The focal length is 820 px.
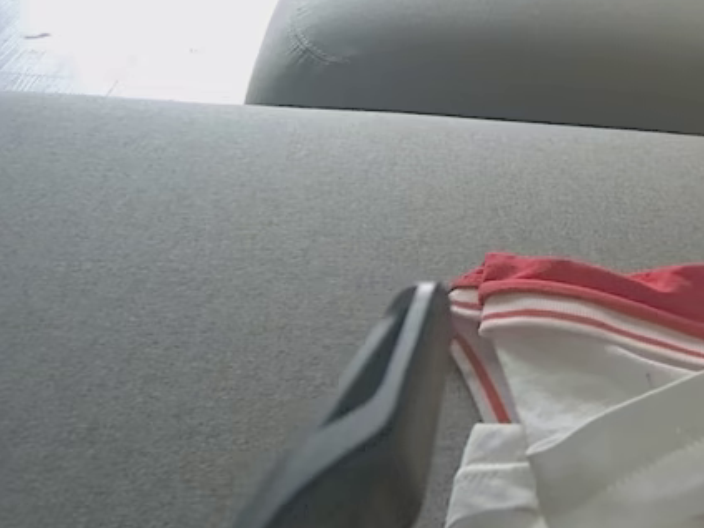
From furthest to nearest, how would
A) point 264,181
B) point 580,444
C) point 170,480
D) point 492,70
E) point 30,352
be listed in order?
point 492,70 > point 264,181 > point 30,352 > point 170,480 > point 580,444

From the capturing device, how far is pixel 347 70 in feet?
1.984

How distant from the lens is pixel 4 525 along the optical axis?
23.9 centimetres

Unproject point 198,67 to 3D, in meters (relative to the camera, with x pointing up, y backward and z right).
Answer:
(0.310, -1.357, -0.233)

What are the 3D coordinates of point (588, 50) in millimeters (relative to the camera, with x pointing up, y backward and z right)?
(166, -603, 178)

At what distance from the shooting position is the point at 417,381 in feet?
0.286

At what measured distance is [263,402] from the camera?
0.874 feet

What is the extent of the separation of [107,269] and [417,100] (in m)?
0.331

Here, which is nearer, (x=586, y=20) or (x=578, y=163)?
(x=578, y=163)

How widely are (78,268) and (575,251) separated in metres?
0.181

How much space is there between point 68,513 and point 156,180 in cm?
16.6

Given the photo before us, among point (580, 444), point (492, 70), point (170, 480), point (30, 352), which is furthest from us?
point (492, 70)

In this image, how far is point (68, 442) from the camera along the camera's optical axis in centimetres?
26.0

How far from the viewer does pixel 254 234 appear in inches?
13.30

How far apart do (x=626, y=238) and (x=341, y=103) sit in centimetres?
32.2

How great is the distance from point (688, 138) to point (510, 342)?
23.1 centimetres

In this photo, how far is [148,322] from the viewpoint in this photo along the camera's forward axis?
0.298 meters

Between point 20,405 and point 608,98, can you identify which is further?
point 608,98

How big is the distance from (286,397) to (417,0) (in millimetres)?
444

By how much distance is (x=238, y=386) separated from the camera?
0.273 m

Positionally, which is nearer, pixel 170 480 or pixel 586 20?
pixel 170 480

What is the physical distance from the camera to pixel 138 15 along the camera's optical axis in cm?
150.9

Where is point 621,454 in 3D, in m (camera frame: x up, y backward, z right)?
(-0.049, -0.203, 0.067)
